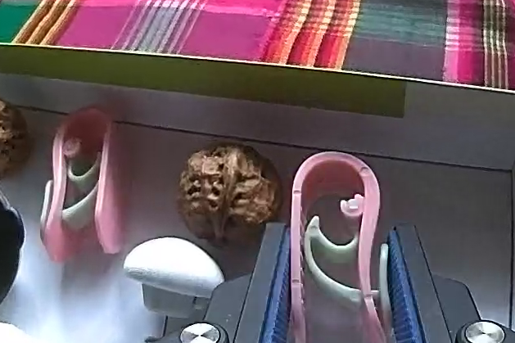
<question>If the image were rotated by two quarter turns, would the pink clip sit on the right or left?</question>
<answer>Left</answer>
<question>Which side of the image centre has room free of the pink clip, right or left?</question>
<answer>Left</answer>
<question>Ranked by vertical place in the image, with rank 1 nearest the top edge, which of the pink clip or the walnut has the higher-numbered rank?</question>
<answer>The pink clip</answer>
